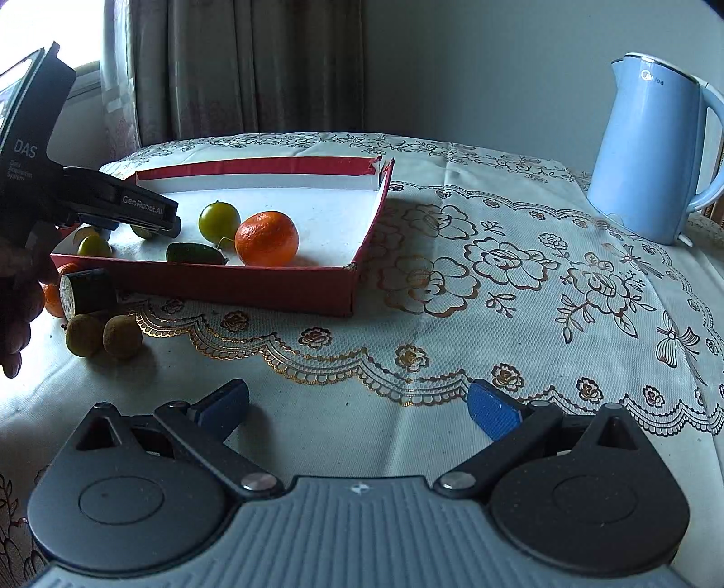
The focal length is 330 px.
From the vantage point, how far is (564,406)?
0.483ft

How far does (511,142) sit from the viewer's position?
3.024 ft

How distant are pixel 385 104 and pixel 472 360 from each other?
1230 millimetres

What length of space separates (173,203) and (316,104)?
3.574ft

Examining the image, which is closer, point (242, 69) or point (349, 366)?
point (349, 366)

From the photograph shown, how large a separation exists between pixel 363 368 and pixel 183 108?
0.843 meters

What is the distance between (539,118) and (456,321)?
0.977 m

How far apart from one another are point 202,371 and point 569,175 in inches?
21.77

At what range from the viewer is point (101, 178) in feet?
0.453

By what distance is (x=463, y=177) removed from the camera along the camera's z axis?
0.389 metres

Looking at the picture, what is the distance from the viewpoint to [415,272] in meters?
0.231

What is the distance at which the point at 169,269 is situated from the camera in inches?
7.33

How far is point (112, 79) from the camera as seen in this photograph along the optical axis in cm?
56.0

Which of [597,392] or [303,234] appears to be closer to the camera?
[597,392]

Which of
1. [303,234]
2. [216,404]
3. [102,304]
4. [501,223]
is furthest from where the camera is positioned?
[501,223]

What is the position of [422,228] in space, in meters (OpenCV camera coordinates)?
(0.054, -0.062, 0.281)

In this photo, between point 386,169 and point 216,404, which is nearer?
point 216,404

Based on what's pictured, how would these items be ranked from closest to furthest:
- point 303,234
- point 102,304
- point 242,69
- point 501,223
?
point 102,304 → point 303,234 → point 501,223 → point 242,69

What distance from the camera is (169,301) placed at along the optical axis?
0.208 meters

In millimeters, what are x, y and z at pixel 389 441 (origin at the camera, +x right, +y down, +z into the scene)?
(13, 61, 138)

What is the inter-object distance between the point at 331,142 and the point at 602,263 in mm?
423

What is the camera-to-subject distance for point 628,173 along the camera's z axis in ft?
0.967

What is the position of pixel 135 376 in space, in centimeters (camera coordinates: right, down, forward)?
(-12.7, 4.3, 15.9)
